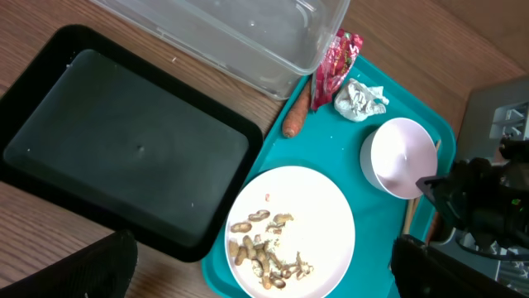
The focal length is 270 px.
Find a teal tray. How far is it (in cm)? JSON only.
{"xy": [331, 136], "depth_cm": 41.8}
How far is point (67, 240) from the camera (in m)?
0.31
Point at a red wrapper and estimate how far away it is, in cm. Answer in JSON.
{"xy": [333, 69], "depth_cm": 40.5}
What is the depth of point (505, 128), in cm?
43.0
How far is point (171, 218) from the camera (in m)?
0.34
